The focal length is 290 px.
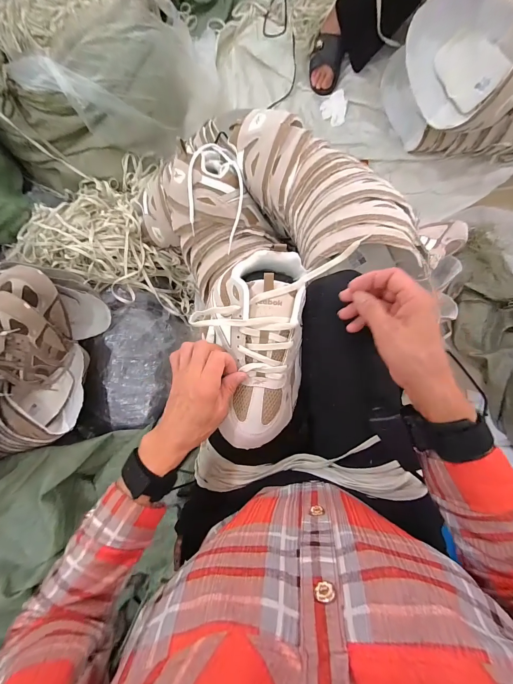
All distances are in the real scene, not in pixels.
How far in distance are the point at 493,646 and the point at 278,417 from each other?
238 millimetres

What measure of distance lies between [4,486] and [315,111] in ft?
4.05

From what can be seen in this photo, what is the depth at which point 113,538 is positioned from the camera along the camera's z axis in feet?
0.92

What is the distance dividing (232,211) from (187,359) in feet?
0.84

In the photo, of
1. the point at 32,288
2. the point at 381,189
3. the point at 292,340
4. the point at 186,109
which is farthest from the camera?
the point at 186,109

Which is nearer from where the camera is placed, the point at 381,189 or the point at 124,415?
the point at 381,189

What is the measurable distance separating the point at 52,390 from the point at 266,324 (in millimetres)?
593

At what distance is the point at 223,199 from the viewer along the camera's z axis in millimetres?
441

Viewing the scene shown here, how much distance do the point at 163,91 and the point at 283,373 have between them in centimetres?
89.1

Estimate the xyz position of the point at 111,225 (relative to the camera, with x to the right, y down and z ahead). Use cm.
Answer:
(-36.0, -29.0, 72.1)

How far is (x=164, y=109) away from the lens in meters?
0.82

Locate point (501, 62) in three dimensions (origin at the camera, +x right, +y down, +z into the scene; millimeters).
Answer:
(470, -536, 558)

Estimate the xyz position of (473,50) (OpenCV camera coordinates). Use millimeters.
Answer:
(431, -580, 579)

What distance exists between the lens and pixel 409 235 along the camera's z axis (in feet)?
1.21

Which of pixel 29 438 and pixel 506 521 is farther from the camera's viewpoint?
pixel 29 438

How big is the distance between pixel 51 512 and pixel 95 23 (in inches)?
42.80

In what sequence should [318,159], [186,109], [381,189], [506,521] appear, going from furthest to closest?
[186,109], [318,159], [381,189], [506,521]

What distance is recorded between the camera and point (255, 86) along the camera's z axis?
2.894ft

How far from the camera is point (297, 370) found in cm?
37.9

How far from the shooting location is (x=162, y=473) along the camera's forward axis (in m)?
0.30

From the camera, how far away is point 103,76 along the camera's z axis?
710 millimetres

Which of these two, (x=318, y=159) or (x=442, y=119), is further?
(x=442, y=119)

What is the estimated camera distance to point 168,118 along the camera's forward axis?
0.84 m
